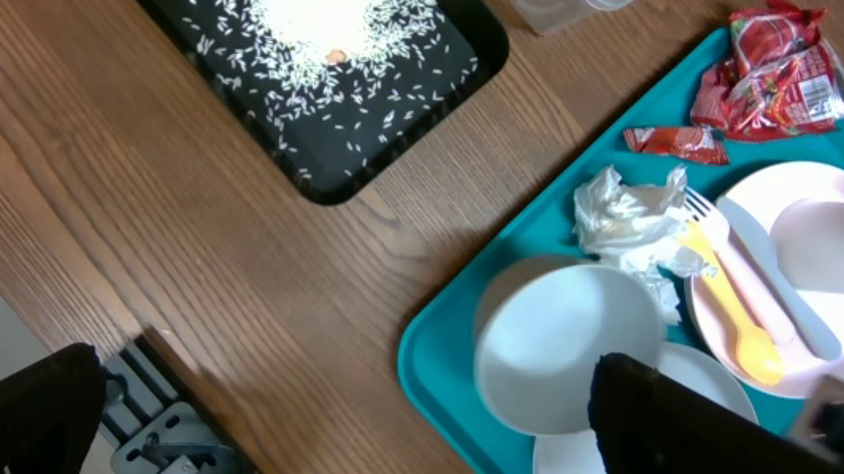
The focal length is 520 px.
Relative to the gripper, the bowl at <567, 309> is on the right.
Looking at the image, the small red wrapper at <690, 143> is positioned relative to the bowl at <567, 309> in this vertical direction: up.
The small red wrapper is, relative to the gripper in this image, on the right.
